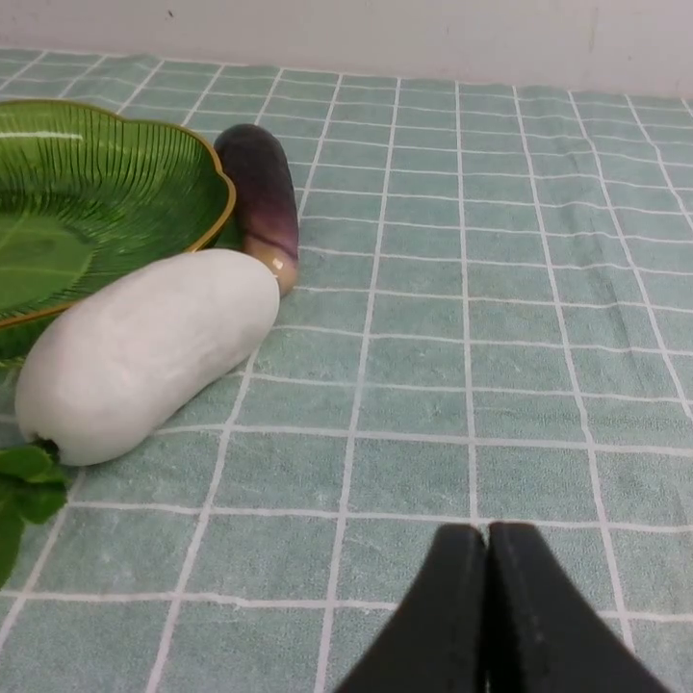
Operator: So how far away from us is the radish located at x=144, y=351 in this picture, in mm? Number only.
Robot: 312
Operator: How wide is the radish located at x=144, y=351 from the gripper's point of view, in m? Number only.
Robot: 0.052
